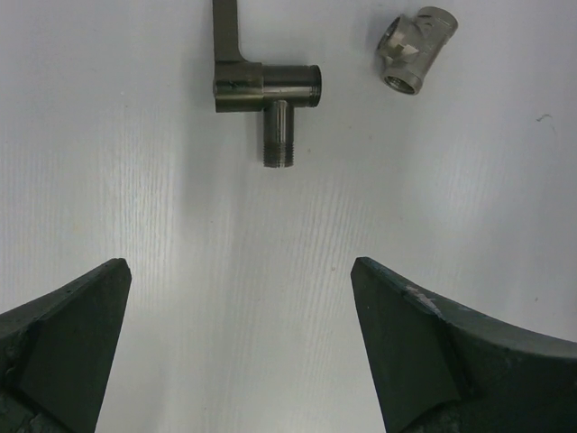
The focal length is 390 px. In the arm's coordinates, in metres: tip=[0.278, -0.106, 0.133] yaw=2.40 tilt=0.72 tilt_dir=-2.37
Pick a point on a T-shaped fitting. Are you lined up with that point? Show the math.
T-shaped fitting: pixel (253, 87)
Where the gripper would land if lowered straight down: (231, 216)
Offset right in the image ≈ 0.013 m
Offset up in the image ≈ 0.081 m
Image right, in the arm's axes = (cos(yaw), sin(yaw)) = (cos(2.40), sin(2.40)) = (-0.737, 0.675)
Image up, in the arm's axes = (-sin(yaw), cos(yaw)) = (-0.675, -0.737)
Move = offset right × image right + offset up × image up = 0.013 × (-0.737, 0.675) + 0.081 × (-0.675, -0.737) = (-0.064, -0.051) m
New position = tip + move = (0.278, -0.106) + (-0.064, -0.051) = (0.214, -0.157) m
Distance to move = √((-0.064)² + (-0.051)²) = 0.082 m
Lined up (within 0.02 m)? 0.082 ≥ 0.02, so no
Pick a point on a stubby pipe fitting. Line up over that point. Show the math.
Stubby pipe fitting: pixel (415, 38)
Where the gripper would land if lowered straight down: (231, 216)
Offset right in the image ≈ 0.109 m
Offset up in the image ≈ 0.111 m
Image right, in the arm's axes = (cos(yaw), sin(yaw)) = (cos(2.40), sin(2.40)) = (-0.737, 0.675)
Image up, in the arm's axes = (-sin(yaw), cos(yaw)) = (-0.675, -0.737)
Move = offset right × image right + offset up × image up = 0.109 × (-0.737, 0.675) + 0.111 × (-0.675, -0.737) = (-0.155, -0.008) m
New position = tip + move = (0.278, -0.106) + (-0.155, -0.008) = (0.123, -0.114) m
Distance to move = √((-0.155)² + (-0.008)²) = 0.155 m
Lined up already (within 0.02 m)? 0.155 ≥ 0.02, so no
